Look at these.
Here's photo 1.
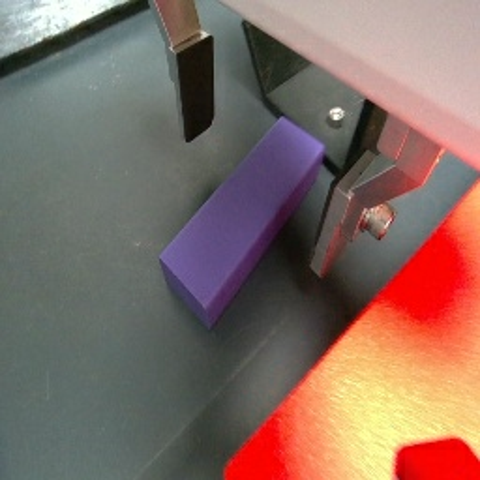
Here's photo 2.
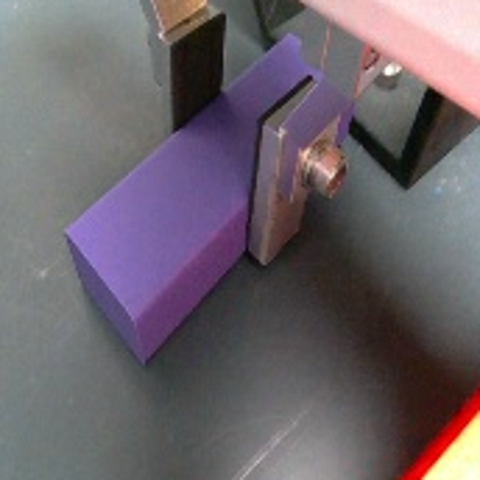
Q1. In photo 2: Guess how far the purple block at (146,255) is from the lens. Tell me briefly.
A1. The purple block at (146,255) sits 11.8 cm from the camera.

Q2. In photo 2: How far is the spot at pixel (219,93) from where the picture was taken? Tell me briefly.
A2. Seen from the camera, the spot at pixel (219,93) lies at a depth of 15.0 cm.

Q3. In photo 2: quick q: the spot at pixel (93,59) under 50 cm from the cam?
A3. Yes

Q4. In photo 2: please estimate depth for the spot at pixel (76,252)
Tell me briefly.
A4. Seen from the camera, the spot at pixel (76,252) lies at a depth of 12.1 cm.

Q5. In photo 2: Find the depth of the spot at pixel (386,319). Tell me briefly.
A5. The spot at pixel (386,319) is at a depth of 13.9 cm.

